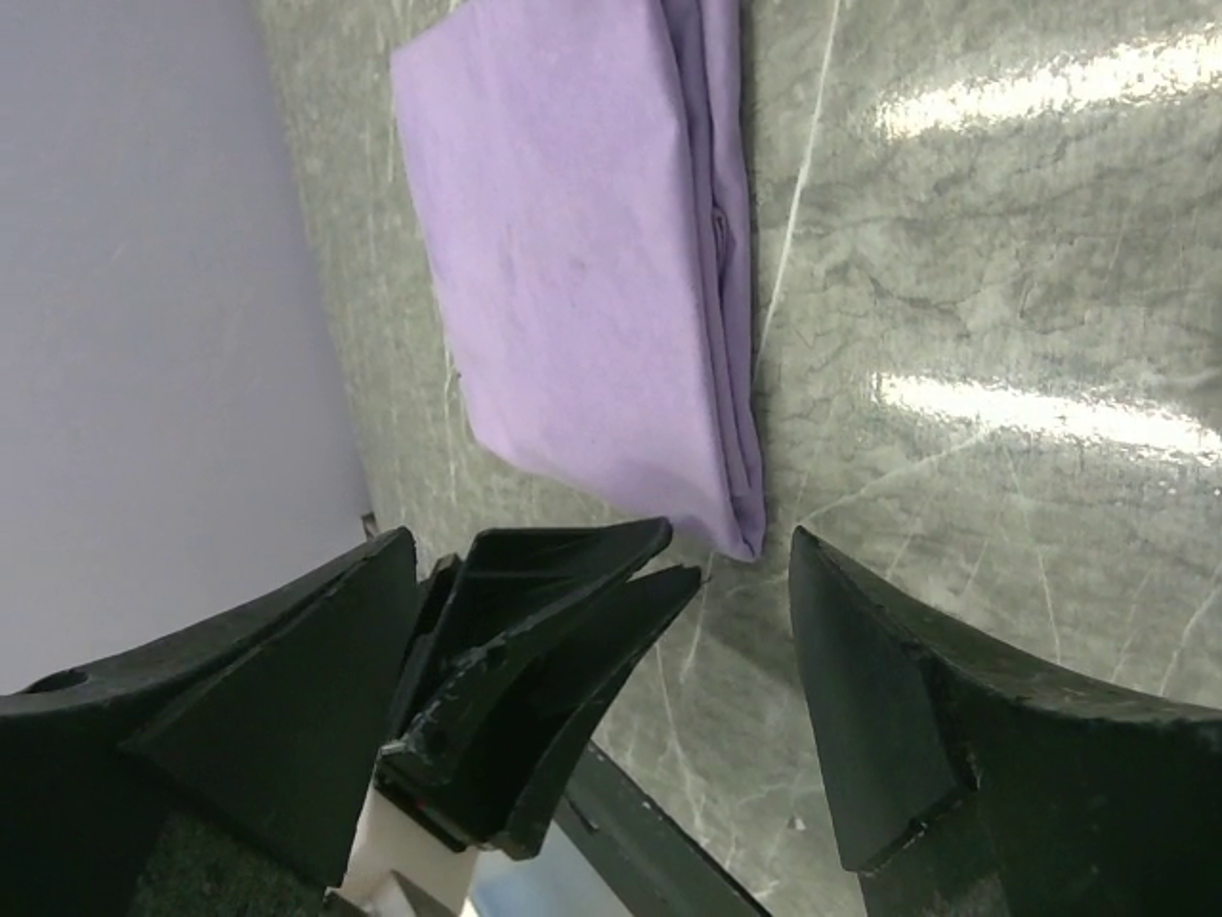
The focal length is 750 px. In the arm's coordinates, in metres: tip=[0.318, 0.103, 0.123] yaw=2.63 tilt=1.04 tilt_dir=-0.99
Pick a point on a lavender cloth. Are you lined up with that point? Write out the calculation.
Lavender cloth: pixel (569, 134)
Where the gripper would land if lowered vertically: (951, 421)
Error right in the picture ≈ -0.159 m
Error up in the picture ≈ 0.064 m
Picture right, in the arm's axes = (cos(yaw), sin(yaw)) = (cos(2.63), sin(2.63)) = (-0.872, 0.490)
Picture up, in the arm's axes = (-sin(yaw), cos(yaw)) = (-0.490, -0.872)
Move = error right · picture right + error up · picture up = -0.159 · (-0.872, 0.490) + 0.064 · (-0.490, -0.872) = (0.107, -0.134) m
New position = tip + move = (0.318, 0.103) + (0.107, -0.134) = (0.425, -0.031) m
Distance to move = √(0.107² + (-0.134)²) = 0.171 m
Lined up (within 0.02 m)? 0.171 ≥ 0.02, so no
